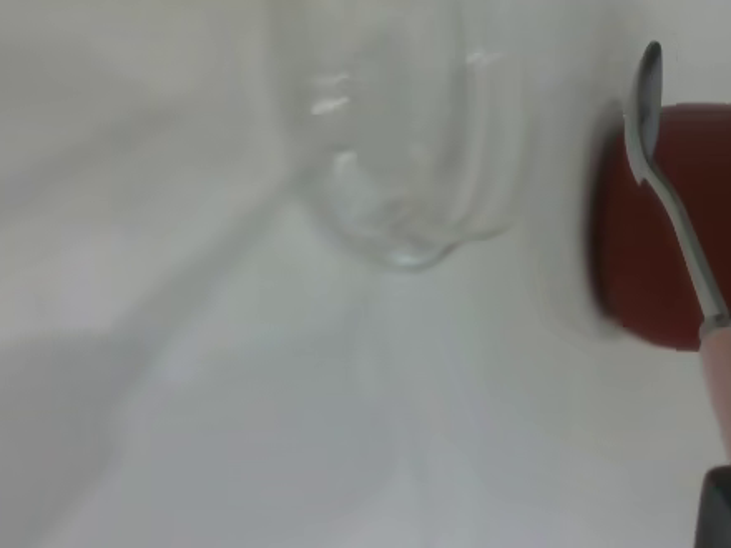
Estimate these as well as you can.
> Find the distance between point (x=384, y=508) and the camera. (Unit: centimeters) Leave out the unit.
24.9
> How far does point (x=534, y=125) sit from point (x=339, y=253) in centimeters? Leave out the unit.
11.4
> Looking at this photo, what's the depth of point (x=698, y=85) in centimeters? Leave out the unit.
48.4
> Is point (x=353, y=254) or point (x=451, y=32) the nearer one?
point (x=353, y=254)
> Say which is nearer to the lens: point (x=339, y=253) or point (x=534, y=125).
point (x=339, y=253)
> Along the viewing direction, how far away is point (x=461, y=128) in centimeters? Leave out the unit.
27.4
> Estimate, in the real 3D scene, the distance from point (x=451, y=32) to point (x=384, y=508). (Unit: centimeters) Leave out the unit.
12.4
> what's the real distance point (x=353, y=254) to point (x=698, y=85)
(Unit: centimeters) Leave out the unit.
31.2
